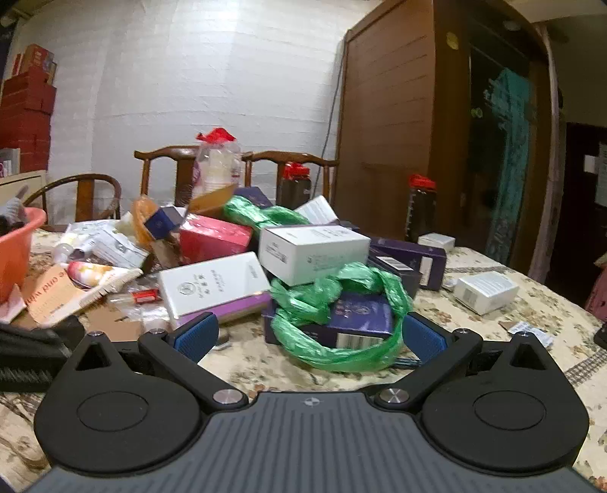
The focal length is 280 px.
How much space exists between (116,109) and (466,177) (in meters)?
1.768

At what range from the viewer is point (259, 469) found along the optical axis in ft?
0.116

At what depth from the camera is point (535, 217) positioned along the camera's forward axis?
107.0 centimetres

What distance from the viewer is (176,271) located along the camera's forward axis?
261 millimetres

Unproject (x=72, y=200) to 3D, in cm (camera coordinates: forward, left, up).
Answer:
(119.6, 141.9, 25.2)

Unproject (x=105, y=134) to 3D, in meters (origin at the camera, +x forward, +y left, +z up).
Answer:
(1.202, 1.193, 0.620)

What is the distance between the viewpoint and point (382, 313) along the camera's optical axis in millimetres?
263

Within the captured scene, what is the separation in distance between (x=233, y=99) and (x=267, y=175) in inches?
18.49

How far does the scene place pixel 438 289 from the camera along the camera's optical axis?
1.344 ft

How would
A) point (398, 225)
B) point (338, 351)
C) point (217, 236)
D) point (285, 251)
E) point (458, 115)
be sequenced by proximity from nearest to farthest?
point (338, 351) → point (285, 251) → point (217, 236) → point (458, 115) → point (398, 225)

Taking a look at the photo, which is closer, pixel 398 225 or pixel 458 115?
pixel 458 115

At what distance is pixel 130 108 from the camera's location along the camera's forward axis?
1.194m

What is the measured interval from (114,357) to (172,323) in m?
0.207

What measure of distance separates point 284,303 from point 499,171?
3.731ft

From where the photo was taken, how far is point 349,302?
0.908ft

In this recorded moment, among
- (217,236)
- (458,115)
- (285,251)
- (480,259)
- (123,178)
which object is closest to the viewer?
(285,251)

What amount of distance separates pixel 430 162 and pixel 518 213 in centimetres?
63.6

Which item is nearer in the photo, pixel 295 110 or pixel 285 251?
pixel 285 251

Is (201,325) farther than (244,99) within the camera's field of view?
No

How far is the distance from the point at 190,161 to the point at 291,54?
2.935ft

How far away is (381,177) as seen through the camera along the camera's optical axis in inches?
46.00

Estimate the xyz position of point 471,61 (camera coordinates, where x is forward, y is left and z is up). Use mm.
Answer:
(779, -597, 688)

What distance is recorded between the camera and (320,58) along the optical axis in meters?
1.425
